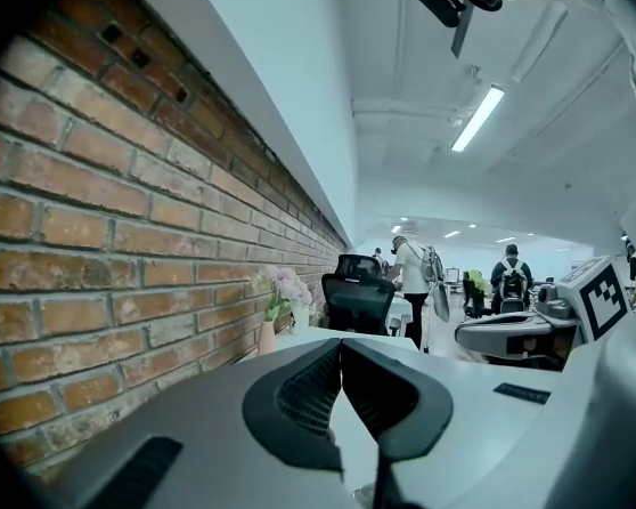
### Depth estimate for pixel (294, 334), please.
About 701 mm.

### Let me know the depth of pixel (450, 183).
About 2601 mm.

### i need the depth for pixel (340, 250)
About 2307 mm.

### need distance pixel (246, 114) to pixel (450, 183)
About 3654 mm.

